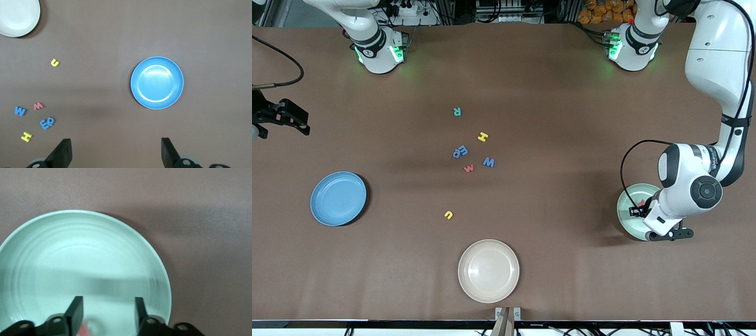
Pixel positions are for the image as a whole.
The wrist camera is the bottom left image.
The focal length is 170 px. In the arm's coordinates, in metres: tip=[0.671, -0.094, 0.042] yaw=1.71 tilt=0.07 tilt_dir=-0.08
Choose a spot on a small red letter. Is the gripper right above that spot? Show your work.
Small red letter: pixel (85, 335)
Going straight down, the gripper lands at: (111, 292)
Error right in the image ≈ -0.034 m
Error up in the image ≈ -0.059 m
Image right, in the arm's axes = (cos(yaw), sin(yaw)) = (cos(1.71), sin(1.71)) = (-0.139, 0.990)
Image up, in the arm's axes = (-sin(yaw), cos(yaw)) = (-0.990, -0.139)
Move = error right × image right + error up × image up = -0.034 × (-0.139, 0.990) + (-0.059) × (-0.990, -0.139) = (0.063, -0.025) m
Target = tip + move = (0.671, -0.094) + (0.063, -0.025) = (0.734, -0.119) m
Length of the move = √(0.063² + (-0.025)²) = 0.068 m
Lined up (within 0.02 m)? 0.068 ≥ 0.02, so no
